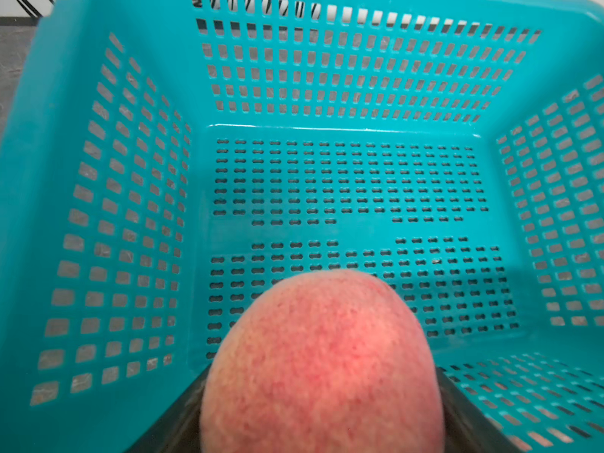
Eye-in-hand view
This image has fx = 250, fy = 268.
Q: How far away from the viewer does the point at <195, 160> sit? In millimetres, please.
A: 220 mm.
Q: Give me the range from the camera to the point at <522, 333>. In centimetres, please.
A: 20.1 cm.
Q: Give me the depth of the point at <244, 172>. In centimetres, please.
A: 22.4 cm.
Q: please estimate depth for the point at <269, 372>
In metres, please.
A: 0.064 m.
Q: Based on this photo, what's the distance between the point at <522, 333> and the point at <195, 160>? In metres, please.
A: 0.308 m.
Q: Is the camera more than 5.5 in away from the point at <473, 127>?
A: Yes.
